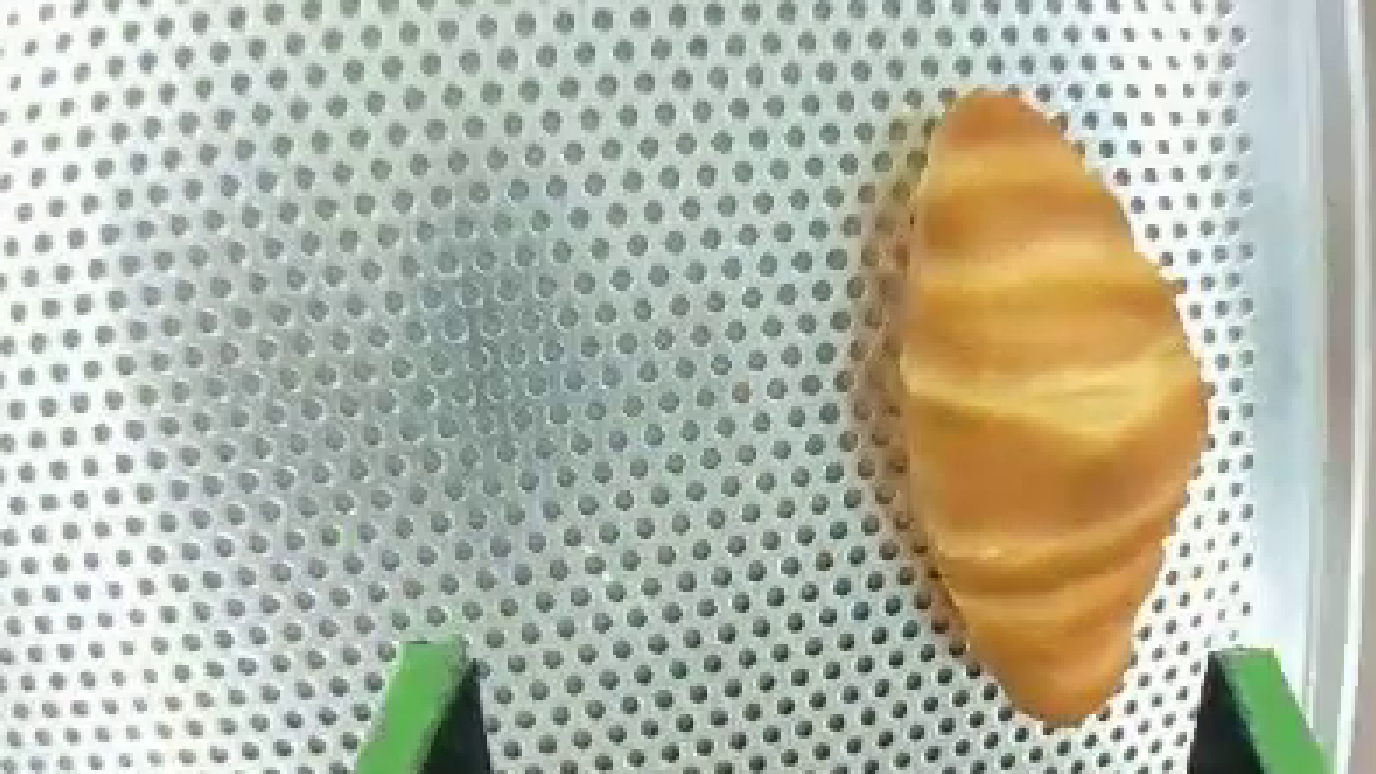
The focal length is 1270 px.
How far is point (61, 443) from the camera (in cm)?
23.8
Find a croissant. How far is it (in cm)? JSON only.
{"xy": [1048, 372], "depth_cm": 24.8}
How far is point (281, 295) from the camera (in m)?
0.248
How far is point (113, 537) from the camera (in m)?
0.243
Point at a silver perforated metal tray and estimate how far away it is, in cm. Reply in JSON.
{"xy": [309, 197], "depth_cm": 24.8}
